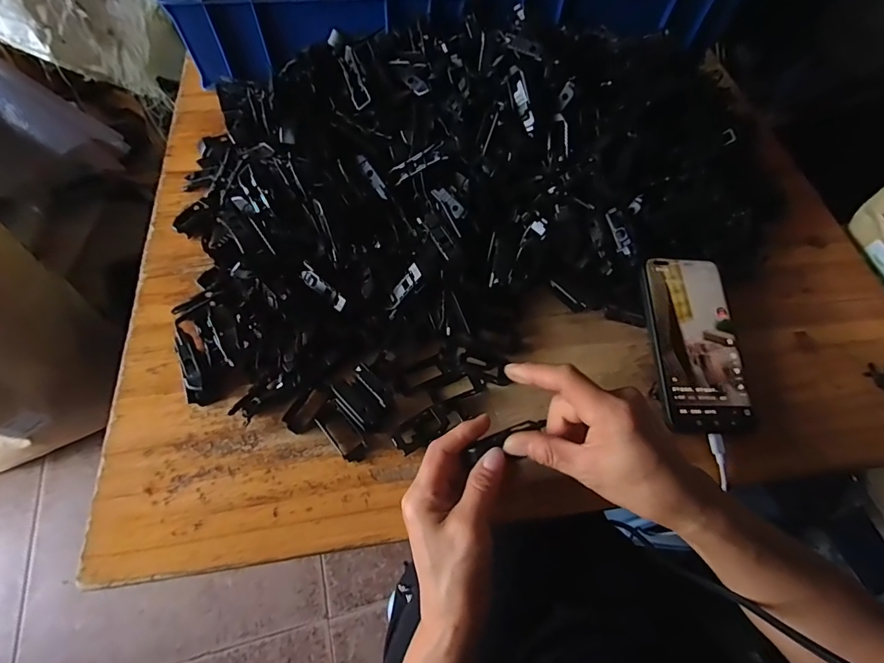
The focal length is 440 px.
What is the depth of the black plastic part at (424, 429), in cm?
36.1
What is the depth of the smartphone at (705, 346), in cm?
39.0
